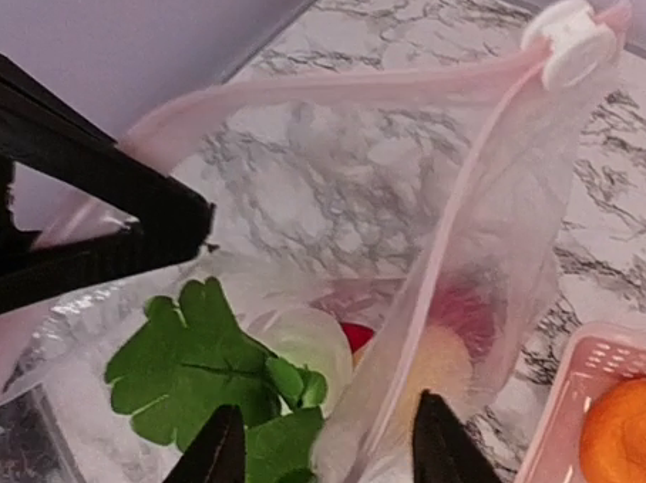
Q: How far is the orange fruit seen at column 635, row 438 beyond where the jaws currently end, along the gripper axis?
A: 7.1 cm.
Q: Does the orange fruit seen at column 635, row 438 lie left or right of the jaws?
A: Right.
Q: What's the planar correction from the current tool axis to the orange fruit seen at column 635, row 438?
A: Right by 19.3 cm and down by 15.3 cm.
